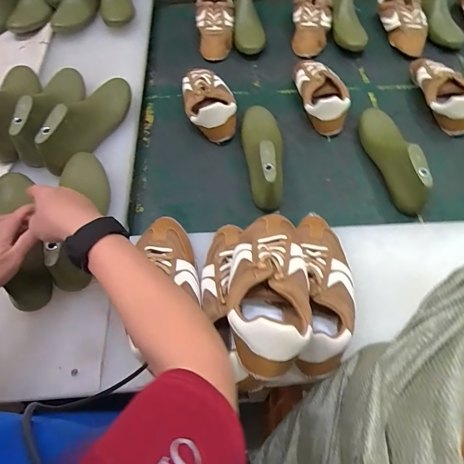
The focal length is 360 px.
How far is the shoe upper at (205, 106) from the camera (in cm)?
79.3
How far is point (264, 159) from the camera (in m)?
0.680
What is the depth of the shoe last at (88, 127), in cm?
69.2
